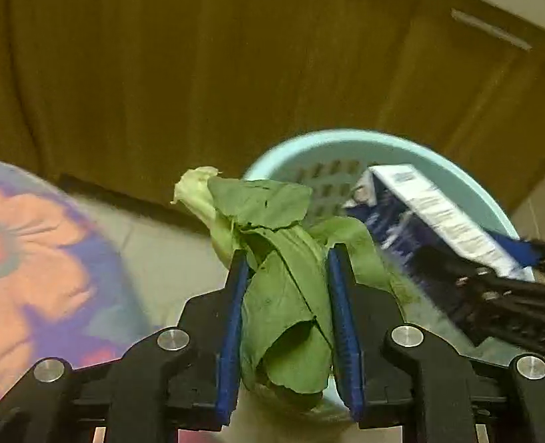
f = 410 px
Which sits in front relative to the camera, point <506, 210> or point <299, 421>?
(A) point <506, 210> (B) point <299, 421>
(B)

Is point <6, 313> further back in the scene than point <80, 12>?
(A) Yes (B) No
(B)

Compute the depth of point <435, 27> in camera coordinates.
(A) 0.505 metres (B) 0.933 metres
(A)

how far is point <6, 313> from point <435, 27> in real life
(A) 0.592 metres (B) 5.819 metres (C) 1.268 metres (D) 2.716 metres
(A)

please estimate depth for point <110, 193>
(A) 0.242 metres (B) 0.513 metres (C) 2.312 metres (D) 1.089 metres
(D)

